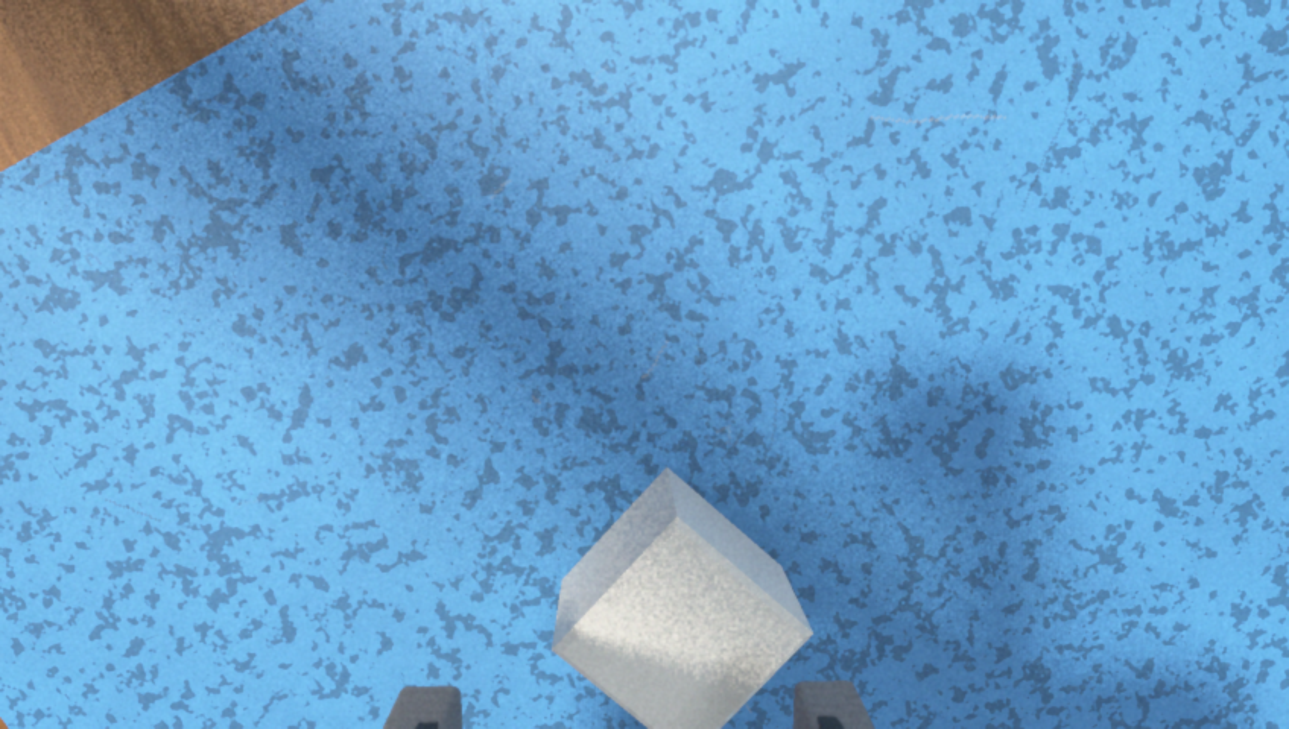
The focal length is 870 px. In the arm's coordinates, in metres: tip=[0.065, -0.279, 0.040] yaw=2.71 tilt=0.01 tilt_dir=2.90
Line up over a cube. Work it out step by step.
Cube: at (677, 612)
Going straight down, the gripper lands at: (625, 612)
Offset right in the picture ~ 0.009 m
Offset up in the picture ~ 0.000 m
Picture right, in the arm's axes = (cos(yaw), sin(yaw)) = (cos(2.71), sin(2.71)) = (-0.908, 0.418)
Picture up, in the arm's axes = (-sin(yaw), cos(yaw)) = (-0.418, -0.908)
Move = offset right * picture right + offset up * picture up = 0.009 * (-0.908, 0.418) + 0.000 * (-0.418, -0.908) = (-0.008, 0.004) m
Goal = tip + move = (0.065, -0.279) + (-0.008, 0.004) = (0.057, -0.275) m
Distance to move = sqrt((-0.008)**2 + 0.004**2) = 0.009 m
Lined up before moving (within 0.02 m)? 0.009 < 0.02, so yes
